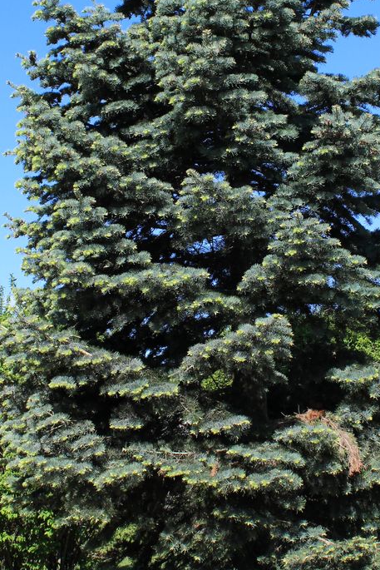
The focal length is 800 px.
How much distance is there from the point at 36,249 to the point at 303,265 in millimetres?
3038

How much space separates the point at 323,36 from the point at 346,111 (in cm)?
120

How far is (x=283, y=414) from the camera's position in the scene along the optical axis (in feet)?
27.6

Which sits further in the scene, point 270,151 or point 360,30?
point 360,30

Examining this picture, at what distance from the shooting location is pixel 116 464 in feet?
24.5

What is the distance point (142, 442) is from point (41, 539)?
6639 mm

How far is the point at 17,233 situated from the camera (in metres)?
8.98

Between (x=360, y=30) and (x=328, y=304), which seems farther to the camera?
(x=360, y=30)

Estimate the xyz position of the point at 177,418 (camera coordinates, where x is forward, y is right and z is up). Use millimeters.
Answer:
(8221, -119, -1314)

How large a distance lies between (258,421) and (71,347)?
2.00m

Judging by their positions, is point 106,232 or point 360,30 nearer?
point 106,232

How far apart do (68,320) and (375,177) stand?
3.51 meters

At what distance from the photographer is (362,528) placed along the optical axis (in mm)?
7960

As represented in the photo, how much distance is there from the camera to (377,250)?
877cm

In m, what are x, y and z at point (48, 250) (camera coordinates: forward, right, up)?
(7.95, -1.38, 0.34)

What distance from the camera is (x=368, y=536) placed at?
791 cm

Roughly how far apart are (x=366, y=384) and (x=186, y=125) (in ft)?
10.4

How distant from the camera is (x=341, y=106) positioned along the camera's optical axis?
8.76 meters

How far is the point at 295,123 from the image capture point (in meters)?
9.26

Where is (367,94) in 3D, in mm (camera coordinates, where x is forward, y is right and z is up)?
(8689, 1973, 2112)

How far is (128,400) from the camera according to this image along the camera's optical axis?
8.00 m
